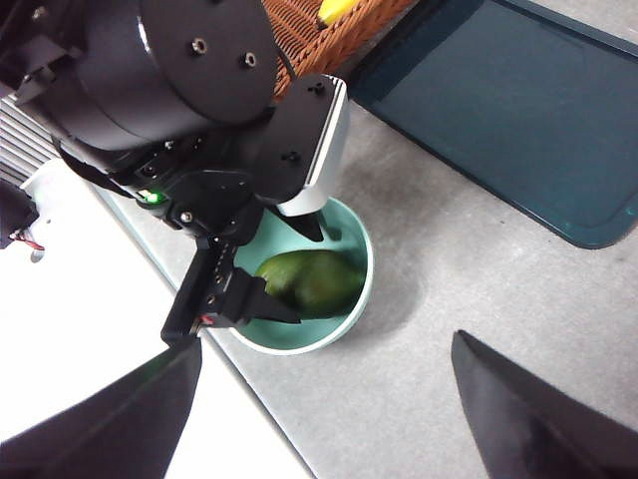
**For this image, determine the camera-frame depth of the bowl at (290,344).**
Estimated at 12.4 inches.

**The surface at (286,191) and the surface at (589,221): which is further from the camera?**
The surface at (589,221) lies farther out.

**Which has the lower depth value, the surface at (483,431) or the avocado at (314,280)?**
That would be the surface at (483,431).

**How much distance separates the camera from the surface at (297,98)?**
Roughly 8.3 inches.

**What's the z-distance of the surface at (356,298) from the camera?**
Estimated at 12.9 inches.

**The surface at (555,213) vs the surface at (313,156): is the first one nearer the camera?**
no

